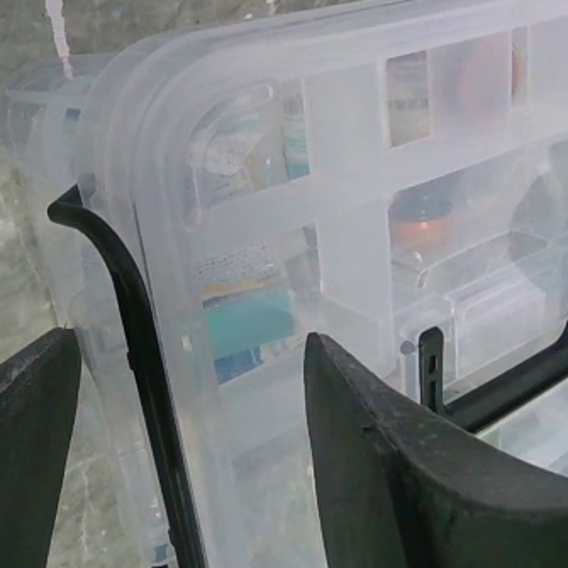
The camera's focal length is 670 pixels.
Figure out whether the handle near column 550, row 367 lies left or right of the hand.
right
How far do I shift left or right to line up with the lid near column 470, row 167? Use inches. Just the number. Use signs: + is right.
2.4
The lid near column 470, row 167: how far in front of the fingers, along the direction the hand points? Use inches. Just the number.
1.7
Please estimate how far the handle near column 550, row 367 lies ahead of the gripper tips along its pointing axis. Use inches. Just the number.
1.0
